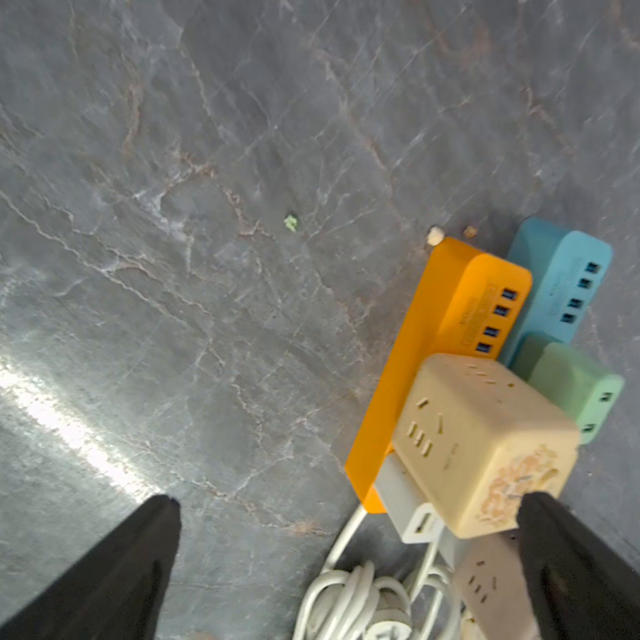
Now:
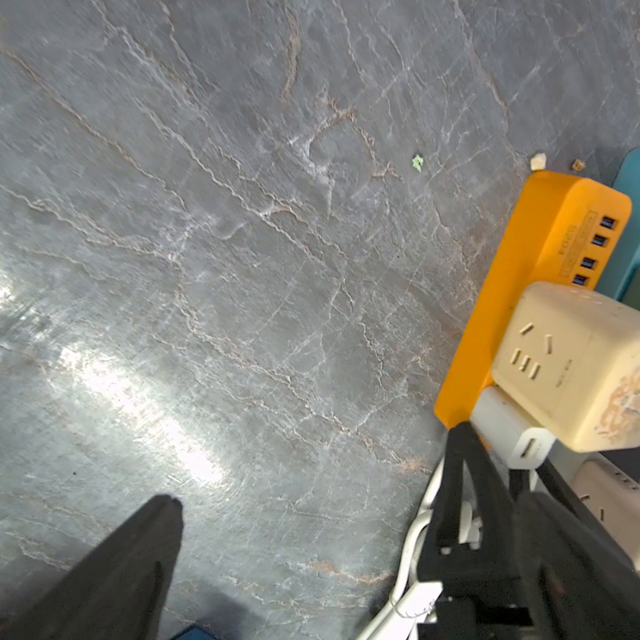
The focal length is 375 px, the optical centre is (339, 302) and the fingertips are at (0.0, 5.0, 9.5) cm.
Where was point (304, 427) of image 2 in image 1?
[170, 493]
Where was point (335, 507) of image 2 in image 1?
[213, 575]
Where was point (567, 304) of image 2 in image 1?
[459, 384]
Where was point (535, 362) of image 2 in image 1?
[428, 439]
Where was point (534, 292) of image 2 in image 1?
[431, 366]
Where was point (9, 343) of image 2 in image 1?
out of view
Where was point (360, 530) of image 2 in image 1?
[245, 597]
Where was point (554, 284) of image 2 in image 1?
[453, 356]
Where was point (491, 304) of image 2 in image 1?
[397, 369]
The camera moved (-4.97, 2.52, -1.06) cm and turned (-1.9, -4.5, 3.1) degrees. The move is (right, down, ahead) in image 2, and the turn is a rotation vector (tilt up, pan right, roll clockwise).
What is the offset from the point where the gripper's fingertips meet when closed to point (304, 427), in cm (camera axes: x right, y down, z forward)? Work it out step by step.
In image 1: (170, 493)
Lens distortion: small
Without the rotation = (170, 493) rotated by (1.9, 4.5, -3.1) degrees = (216, 480)
Shift in x = 216 - 304 = -88 px
Pixels from centre = 216 - 339 = -123 px
Depth = (focal length * move right - pixels from centre * move ahead) / shift = (375 * (-4.97) - (-123) * (-1.06)) / (-88) = (-1863.75 - 130.38) / (-88) = -1994.13 / (-88) = 22.7 cm
Right of the camera ~ -2.1 cm
Down from the camera ~ 7.1 cm
Offset = (right, down, depth) - fingertips = (-2.1, 7.1, 22.7) - (0.0, 5.0, 9.5) = (-2.1, 2.1, 13.2) cm
Between the fingers? no
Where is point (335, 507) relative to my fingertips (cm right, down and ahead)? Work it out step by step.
In image 1: (213, 575)
Lens distortion: small
Without the rotation = (213, 575) rotated by (1.9, 4.5, -3.1) degrees = (261, 556)
Shift in x = 261 - 335 = -74 px
Pixels from centre = 261 - 339 = -78 px
Depth = (focal length * move right - pixels from centre * move ahead) / shift = (375 * (-4.97) - (-78) * (-1.06)) / (-74) = (-1863.75 - 82.68) / (-74) = -1946.43 / (-74) = 26.3 cm
Right of the camera ~ -0.3 cm
Down from the camera ~ 13.5 cm
Offset = (right, down, depth) - fingertips = (-0.3, 13.5, 26.3) - (0.0, 5.0, 9.5) = (-0.3, 8.5, 16.8) cm
Between the fingers? no
